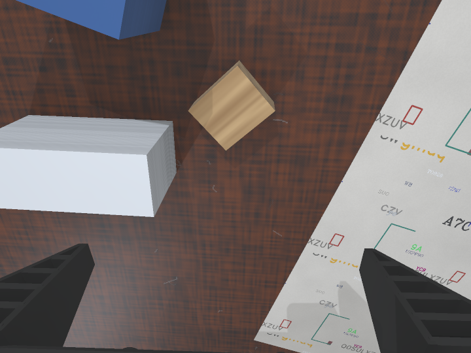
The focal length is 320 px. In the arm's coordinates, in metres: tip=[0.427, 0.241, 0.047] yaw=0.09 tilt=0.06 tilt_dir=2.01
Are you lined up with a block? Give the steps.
Block: at (232, 106)
Going straight down, the gripper lands at: (236, 165)
Error right in the picture ~ 0.000 m
Error up in the picture ~ 0.041 m
Picture right, in the arm's axes = (cos(yaw), sin(yaw)) = (cos(0.09), sin(0.09)) = (0.996, 0.090)
Picture up, in the arm's axes = (-sin(yaw), cos(yaw)) = (-0.090, 0.996)
Move = error right * picture right + error up * picture up = 0.000 * (0.996, 0.090) + 0.041 * (-0.090, 0.996) = (-0.004, 0.041) m
Target = tip + move = (0.427, 0.241) + (-0.004, 0.041) = (0.423, 0.282) m
Length of the move = sqrt((-0.004)**2 + 0.041**2) = 0.041 m
Lined up (within 0.02 m)? 0.041 >= 0.02, so no
